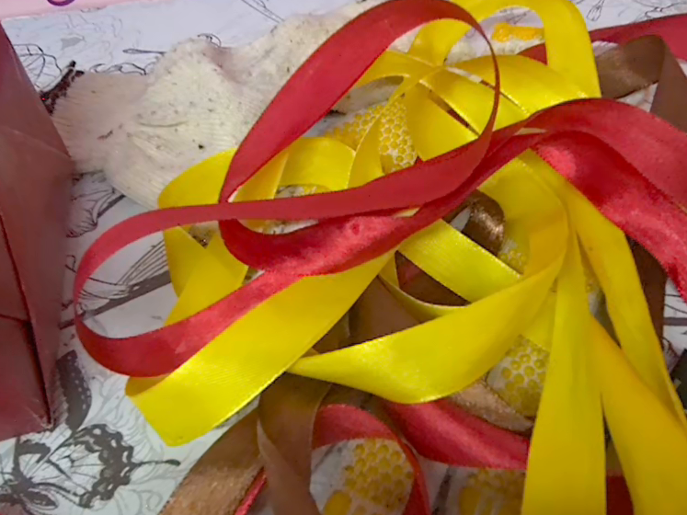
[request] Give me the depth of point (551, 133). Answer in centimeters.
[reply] ~20.6 cm
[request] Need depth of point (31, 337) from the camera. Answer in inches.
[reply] ~8.0 in
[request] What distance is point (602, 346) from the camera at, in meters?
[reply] ~0.168 m
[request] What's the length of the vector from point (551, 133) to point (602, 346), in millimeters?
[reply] ~72 mm
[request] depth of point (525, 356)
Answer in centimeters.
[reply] ~17.6 cm
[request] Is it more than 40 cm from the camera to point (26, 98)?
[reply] no
